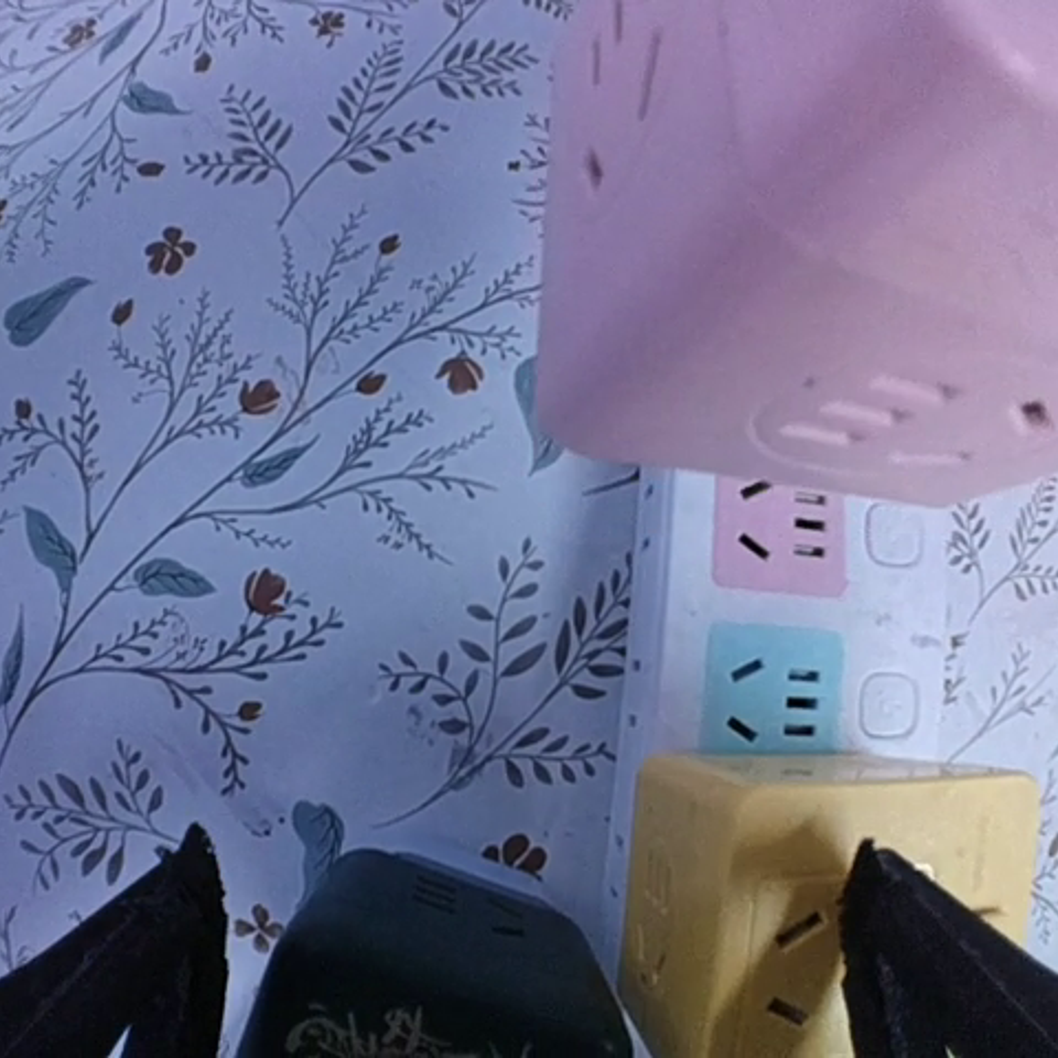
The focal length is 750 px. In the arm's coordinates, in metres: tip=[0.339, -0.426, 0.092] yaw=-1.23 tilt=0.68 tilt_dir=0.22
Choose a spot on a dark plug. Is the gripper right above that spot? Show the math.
Dark plug: at (428, 981)
Spot straight below the gripper: (500, 808)
Offset right in the picture ≈ -0.014 m
Offset up in the picture ≈ -0.013 m
Picture right, in the arm's axes = (cos(yaw), sin(yaw)) = (cos(-1.23), sin(-1.23)) = (0.334, -0.942)
Picture up, in the arm's axes = (-sin(yaw), cos(yaw)) = (0.942, 0.334)
Move = offset right × picture right + offset up × picture up = -0.014 × (0.334, -0.942) + (-0.013) × (0.942, 0.334) = (-0.017, 0.009) m
New position = tip + move = (0.339, -0.426) + (-0.017, 0.009) = (0.322, -0.417) m
Length of the move = √((-0.017)² + 0.009²) = 0.019 m
Lined up (within 0.02 m)? 0.019 < 0.02, so yes
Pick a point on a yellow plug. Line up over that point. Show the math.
Yellow plug: at (825, 882)
Spot straight below the gripper: (500, 808)
Offset right in the picture ≈ 0.042 m
Offset up in the picture ≈ 0.000 m
Picture right, in the arm's axes = (cos(yaw), sin(yaw)) = (cos(-1.23), sin(-1.23)) = (0.334, -0.942)
Picture up, in the arm's axes = (-sin(yaw), cos(yaw)) = (0.942, 0.334)
Move = offset right × picture right + offset up × picture up = 0.042 × (0.334, -0.942) + 0.000 × (0.942, 0.334) = (0.014, -0.040) m
New position = tip + move = (0.339, -0.426) + (0.014, -0.040) = (0.353, -0.466) m
Length of the move = √(0.014² + (-0.040)²) = 0.042 m
Lined up before moving (within 0.02 m)? 0.042 ≥ 0.02, so no
